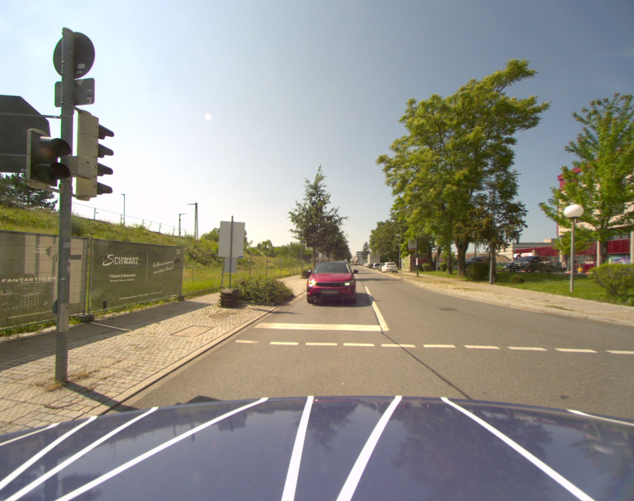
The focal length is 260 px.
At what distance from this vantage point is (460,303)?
9.90 meters

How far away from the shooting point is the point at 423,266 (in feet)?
115

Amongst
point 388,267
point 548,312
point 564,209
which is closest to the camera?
point 548,312

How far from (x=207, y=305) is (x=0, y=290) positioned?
5.36 m

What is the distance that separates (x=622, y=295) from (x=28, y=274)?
1582cm

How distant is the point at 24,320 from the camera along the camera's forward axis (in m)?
4.78

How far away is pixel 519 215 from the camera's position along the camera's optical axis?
51.7 ft

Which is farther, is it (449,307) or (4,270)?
(449,307)

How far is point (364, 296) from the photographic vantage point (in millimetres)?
12197

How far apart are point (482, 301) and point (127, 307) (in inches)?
464

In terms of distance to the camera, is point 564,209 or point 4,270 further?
point 564,209

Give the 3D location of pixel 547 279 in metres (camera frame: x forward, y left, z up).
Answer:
(15.23, -13.28, -1.69)

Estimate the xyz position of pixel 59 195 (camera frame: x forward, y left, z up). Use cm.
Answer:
(312, 312, 65)

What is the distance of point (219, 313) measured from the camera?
8023 mm

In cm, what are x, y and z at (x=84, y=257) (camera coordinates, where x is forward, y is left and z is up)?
(578, 529, -16)

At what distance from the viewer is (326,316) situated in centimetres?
783

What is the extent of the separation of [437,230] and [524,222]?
6.90m

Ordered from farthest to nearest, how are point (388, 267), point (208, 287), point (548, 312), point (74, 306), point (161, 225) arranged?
point (161, 225)
point (388, 267)
point (208, 287)
point (548, 312)
point (74, 306)

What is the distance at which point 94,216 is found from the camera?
27.6 m

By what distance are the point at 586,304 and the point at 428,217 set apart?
12.1 metres

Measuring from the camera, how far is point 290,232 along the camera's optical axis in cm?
2446

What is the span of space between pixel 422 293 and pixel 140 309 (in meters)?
11.7

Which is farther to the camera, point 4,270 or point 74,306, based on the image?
point 74,306
